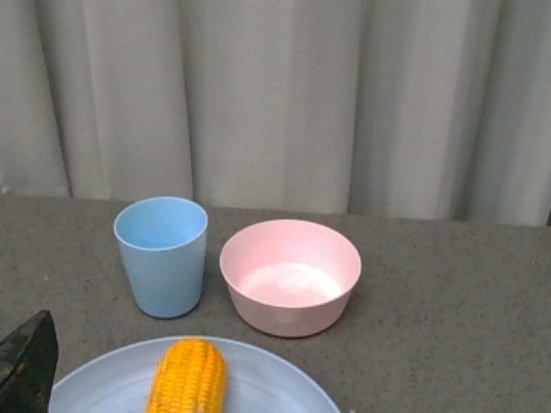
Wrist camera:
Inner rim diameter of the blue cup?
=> about 7.0 cm
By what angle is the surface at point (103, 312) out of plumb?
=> about 90°
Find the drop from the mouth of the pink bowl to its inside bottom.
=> about 4.1 cm
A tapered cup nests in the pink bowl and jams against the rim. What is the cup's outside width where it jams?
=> about 11.0 cm
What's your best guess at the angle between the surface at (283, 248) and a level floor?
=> about 69°
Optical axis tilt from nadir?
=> about 58°
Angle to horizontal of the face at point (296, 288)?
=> about 4°
